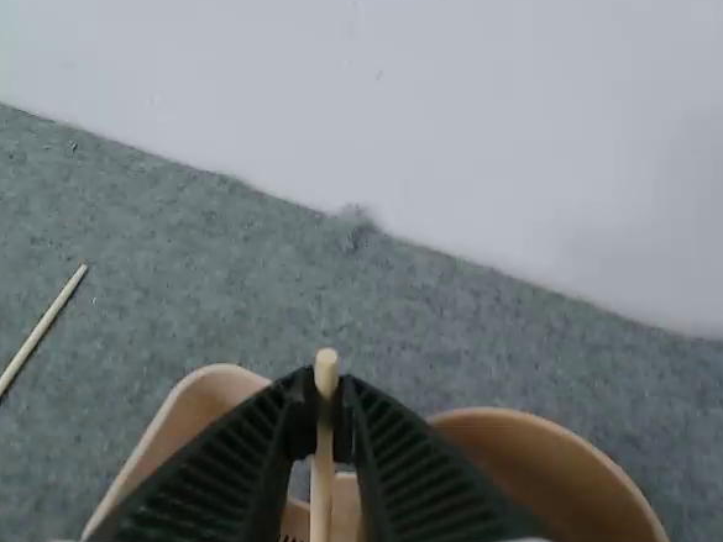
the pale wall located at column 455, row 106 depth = 0.338 meters
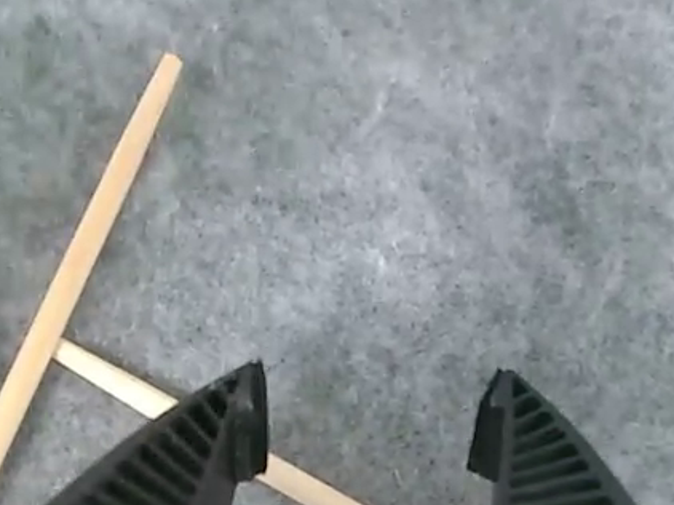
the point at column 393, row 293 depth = 0.156 meters
